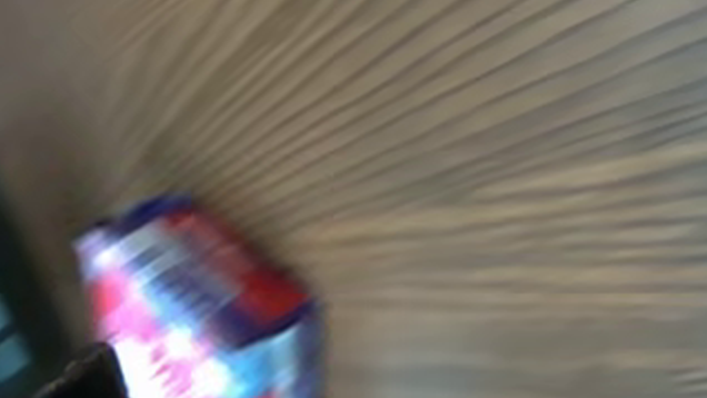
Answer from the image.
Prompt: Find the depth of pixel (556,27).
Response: Looks like 0.207 meters.

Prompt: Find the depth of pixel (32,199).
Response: Looks like 0.632 meters.

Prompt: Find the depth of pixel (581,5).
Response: Looks like 0.197 meters.

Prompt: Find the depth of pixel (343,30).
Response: Looks like 0.276 meters.

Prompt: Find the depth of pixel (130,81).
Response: Looks like 0.422 meters.

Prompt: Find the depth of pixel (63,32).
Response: Looks like 0.463 meters.

